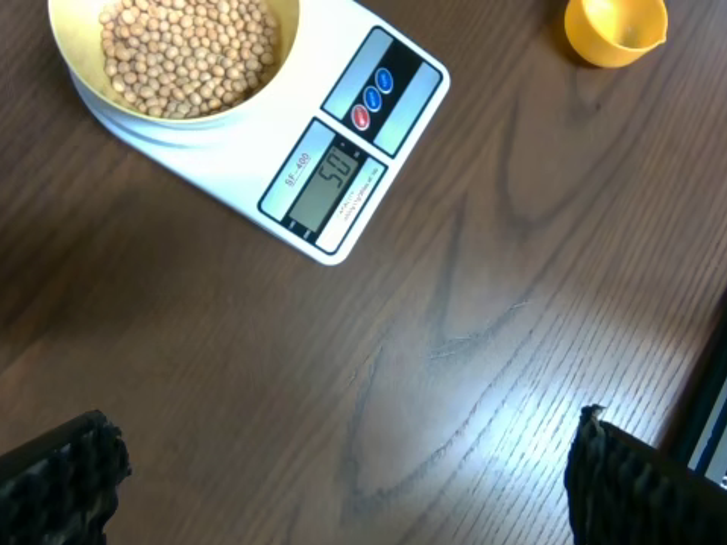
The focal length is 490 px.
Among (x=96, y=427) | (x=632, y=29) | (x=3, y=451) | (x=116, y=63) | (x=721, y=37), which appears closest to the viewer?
(x=96, y=427)

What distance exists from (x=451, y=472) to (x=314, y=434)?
0.090m

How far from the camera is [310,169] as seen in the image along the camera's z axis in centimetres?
29.9

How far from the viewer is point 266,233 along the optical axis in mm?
312

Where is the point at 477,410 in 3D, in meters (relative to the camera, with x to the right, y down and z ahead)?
(0.073, 0.089, 0.320)

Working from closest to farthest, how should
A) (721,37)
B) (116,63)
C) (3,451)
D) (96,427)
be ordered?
(96,427) < (116,63) < (3,451) < (721,37)

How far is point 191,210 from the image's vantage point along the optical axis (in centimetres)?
30.8

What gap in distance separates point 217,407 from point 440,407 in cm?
14.0

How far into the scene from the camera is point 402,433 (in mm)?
312

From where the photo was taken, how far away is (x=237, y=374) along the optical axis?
0.991 feet

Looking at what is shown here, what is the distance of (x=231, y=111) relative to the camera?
0.254 meters

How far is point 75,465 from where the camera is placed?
0.083 m

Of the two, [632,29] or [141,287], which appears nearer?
[141,287]

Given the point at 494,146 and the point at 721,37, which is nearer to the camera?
the point at 494,146

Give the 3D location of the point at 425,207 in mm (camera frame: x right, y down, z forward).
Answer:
(41, -43, 328)

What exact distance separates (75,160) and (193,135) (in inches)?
3.37

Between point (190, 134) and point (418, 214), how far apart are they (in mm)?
149

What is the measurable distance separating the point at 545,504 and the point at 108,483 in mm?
301

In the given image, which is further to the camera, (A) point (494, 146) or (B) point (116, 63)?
(A) point (494, 146)

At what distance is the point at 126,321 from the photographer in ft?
0.973

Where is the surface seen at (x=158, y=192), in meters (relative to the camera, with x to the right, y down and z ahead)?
(-0.129, -0.051, 0.306)

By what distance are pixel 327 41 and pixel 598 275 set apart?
23.6cm

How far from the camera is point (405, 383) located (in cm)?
31.5
